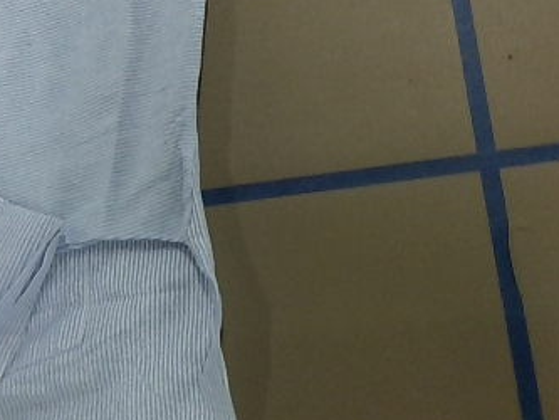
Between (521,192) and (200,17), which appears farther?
(200,17)

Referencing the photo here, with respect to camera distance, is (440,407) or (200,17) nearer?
(440,407)

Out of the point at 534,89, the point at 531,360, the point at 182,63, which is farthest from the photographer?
the point at 182,63

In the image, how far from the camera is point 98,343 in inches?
16.34

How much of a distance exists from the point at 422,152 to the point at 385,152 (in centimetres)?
2.0

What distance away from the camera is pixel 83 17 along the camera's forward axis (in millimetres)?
466

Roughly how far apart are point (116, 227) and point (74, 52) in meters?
0.114

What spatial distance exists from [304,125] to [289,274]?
8.3 cm

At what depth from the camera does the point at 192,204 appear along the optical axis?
0.418 metres

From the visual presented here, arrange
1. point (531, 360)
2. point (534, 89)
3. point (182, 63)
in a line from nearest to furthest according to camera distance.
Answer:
point (531, 360)
point (534, 89)
point (182, 63)

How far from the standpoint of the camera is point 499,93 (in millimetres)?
414

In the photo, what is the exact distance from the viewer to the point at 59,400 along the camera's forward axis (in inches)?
16.21

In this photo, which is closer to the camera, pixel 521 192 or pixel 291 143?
pixel 521 192

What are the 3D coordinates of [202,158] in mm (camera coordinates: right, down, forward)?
(-43, -29, 435)

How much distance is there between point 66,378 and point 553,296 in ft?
0.830

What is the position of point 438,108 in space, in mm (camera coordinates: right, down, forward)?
(86, -55, 418)

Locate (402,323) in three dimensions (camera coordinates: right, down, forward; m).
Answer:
(0.062, 0.057, 0.396)

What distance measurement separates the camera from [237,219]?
16.62 inches

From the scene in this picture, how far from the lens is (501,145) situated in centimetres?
40.8

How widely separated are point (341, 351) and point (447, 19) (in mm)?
191

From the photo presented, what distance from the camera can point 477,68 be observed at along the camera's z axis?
42.0cm

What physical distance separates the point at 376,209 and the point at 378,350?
0.238 ft

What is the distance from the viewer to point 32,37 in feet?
1.539
